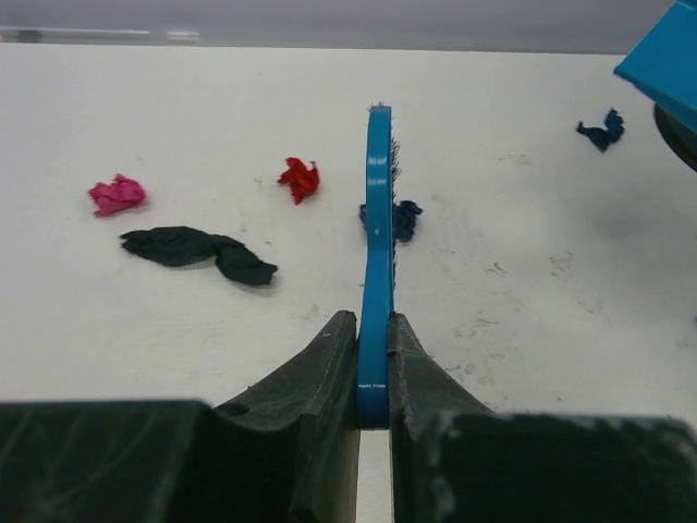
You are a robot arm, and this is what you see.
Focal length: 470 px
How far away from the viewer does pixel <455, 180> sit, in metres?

Around 0.494 m

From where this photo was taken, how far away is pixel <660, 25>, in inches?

Around 12.0 in

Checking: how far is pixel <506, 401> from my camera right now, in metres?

Around 0.364 m

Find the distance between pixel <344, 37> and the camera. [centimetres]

Around 63.1 cm

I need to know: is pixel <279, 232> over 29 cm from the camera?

Yes

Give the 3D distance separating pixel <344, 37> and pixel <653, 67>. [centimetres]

Around 43.1 cm

